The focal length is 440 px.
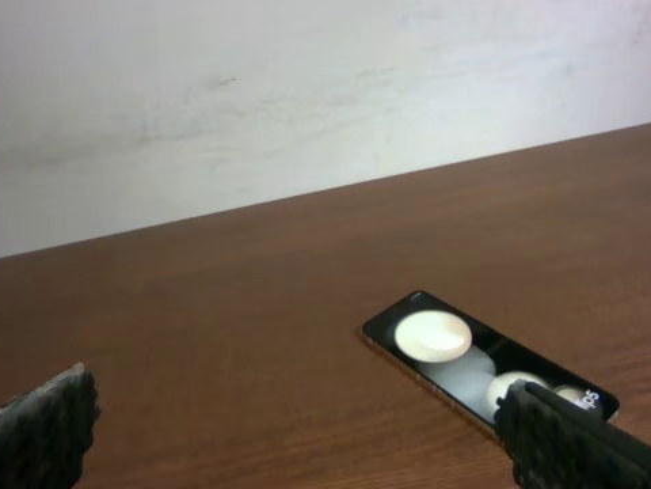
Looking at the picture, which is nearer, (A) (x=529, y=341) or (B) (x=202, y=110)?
(A) (x=529, y=341)

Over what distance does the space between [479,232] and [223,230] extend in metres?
0.314

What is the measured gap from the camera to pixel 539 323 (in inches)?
13.49

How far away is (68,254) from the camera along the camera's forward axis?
0.591 meters

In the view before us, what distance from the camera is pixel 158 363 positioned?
37.2 cm

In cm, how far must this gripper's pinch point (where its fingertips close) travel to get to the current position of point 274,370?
25.9

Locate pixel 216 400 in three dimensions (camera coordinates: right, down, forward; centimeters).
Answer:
(-8.2, 11.7, 32.7)

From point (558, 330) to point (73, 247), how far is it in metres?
0.598

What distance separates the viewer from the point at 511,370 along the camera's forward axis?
1.006 ft

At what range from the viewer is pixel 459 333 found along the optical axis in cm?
33.9

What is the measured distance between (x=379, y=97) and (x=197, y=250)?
0.307 metres

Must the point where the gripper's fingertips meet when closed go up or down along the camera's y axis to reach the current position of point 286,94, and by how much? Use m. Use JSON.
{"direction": "up", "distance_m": 0.226}

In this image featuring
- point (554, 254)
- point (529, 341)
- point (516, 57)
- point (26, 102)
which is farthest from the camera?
point (516, 57)

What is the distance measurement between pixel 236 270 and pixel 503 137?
42.1cm

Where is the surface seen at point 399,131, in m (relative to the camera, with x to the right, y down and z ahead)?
(0.100, -0.155, 0.608)

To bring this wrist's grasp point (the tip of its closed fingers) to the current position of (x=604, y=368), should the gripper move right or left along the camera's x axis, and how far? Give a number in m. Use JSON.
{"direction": "right", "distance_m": 0.190}

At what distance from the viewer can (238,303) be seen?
16.93 inches

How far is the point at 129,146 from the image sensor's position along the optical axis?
56.8 cm

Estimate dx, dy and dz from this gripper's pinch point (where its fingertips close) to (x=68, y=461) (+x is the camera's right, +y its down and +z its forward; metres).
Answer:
(-0.046, 0.009, -0.011)

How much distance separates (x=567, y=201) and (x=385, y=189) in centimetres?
21.5

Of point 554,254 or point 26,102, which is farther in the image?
point 26,102

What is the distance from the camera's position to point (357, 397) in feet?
1.015

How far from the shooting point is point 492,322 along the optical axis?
35.2 cm

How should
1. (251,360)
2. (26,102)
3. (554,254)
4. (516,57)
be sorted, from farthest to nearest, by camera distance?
(516,57), (26,102), (554,254), (251,360)

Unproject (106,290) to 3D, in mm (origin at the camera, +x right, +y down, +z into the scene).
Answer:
(-251, 52, 492)

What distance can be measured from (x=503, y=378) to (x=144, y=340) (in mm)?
306
